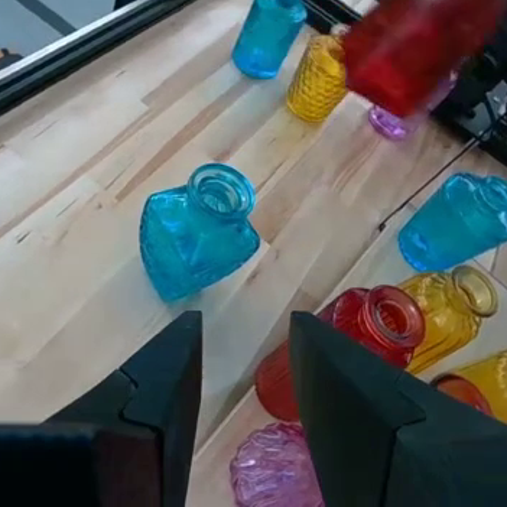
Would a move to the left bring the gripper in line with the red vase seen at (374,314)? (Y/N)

N.

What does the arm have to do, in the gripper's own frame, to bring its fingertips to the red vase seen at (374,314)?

7.4 cm to the right, then 5.7 cm down, then 11.8 cm forward.

